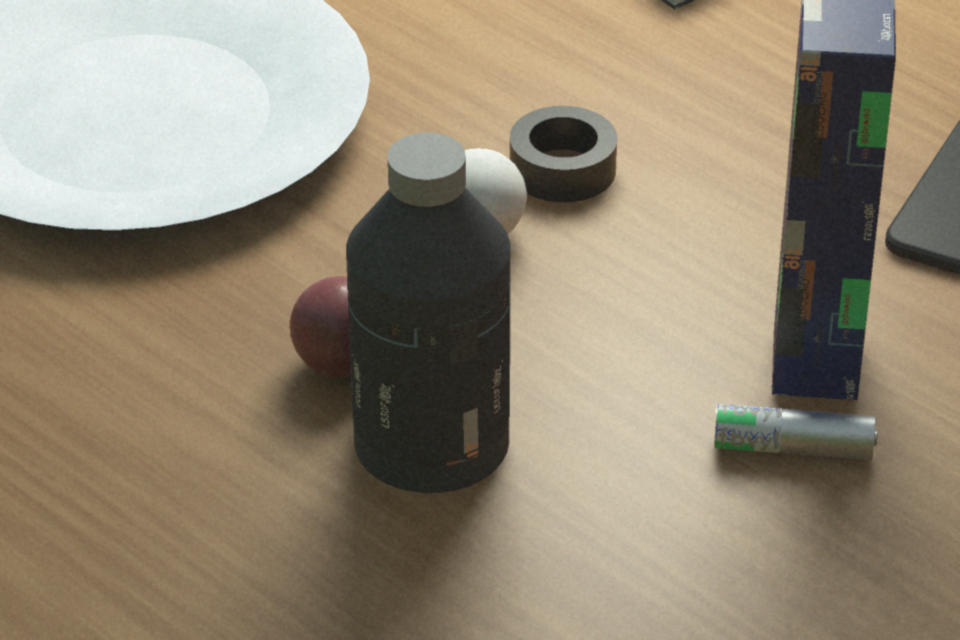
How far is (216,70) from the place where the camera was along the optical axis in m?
1.37

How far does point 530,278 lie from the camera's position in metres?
1.25

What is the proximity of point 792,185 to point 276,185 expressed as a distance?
26.5 centimetres

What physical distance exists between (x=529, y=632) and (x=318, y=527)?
102 millimetres

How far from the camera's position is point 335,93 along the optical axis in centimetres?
133.2

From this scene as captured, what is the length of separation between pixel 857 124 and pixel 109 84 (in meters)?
0.42

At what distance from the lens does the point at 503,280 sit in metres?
1.10

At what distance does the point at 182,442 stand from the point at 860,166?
301mm

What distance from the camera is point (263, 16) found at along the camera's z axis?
1.39 m

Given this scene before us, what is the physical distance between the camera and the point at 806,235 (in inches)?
44.58

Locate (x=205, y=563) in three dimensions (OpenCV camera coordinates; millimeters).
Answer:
(-109, 96, 1113)

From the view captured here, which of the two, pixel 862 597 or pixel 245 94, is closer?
pixel 862 597

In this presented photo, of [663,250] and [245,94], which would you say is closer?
[663,250]

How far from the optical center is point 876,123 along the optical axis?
1.09 meters

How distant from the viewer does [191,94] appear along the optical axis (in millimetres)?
1352

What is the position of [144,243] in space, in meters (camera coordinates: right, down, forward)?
(-0.151, -0.035, 1.270)

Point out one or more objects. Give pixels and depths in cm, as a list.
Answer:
- plate [168, 105]: 134.5 cm
- battery [795, 432]: 114.9 cm
